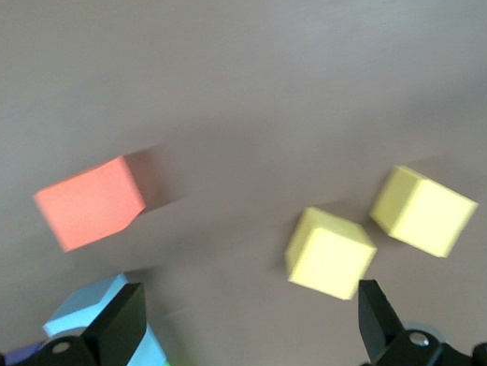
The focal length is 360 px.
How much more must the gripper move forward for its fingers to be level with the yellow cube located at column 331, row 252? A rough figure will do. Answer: Approx. 18 cm.
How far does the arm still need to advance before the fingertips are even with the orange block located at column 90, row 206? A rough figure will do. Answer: 17 cm more.
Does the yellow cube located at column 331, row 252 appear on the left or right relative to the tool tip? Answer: Pretty sure it's right.
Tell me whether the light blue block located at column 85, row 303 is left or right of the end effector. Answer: My answer: left.
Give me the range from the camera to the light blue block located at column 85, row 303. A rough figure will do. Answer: Estimated at 36 cm.
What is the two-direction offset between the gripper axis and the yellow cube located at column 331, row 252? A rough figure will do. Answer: It's 7 cm to the right and 5 cm down in the gripper's frame.
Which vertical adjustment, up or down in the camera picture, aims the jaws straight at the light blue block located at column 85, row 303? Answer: Should be down.
